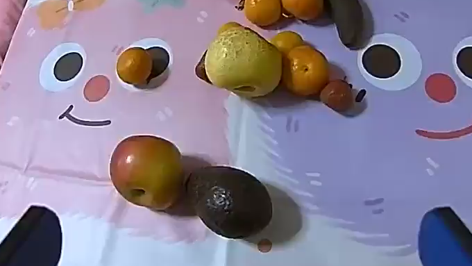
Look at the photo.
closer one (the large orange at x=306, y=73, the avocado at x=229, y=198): avocado
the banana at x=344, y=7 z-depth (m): 0.429
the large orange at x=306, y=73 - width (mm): 44
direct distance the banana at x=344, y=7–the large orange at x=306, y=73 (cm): 9.4
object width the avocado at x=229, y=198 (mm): 68
